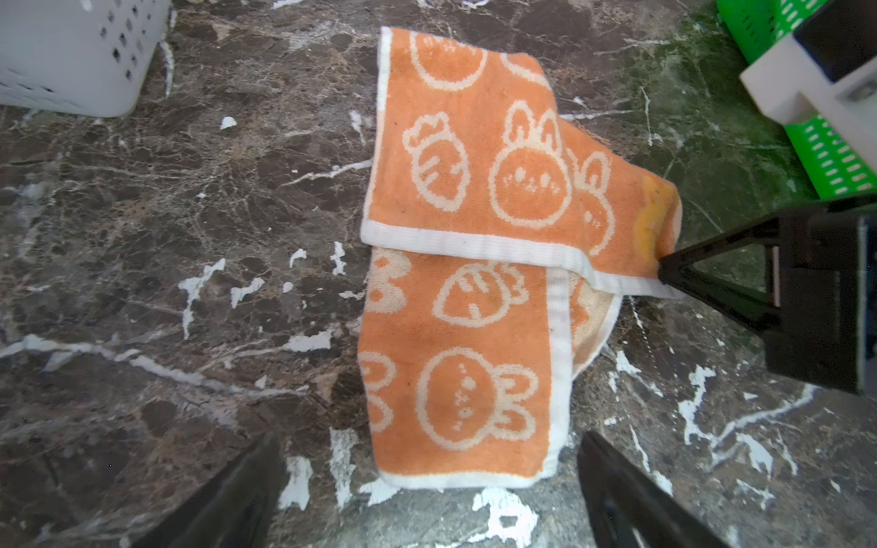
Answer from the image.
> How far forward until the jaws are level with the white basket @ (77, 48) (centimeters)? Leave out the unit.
12.2
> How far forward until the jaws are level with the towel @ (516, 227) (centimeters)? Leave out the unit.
11.9
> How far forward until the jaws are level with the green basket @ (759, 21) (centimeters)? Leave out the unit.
25.9
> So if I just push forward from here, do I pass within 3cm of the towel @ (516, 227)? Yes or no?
No
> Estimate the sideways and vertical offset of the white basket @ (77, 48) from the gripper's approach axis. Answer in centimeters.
left: 16.9; up: 11.3
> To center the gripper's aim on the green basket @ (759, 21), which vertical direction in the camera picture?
up
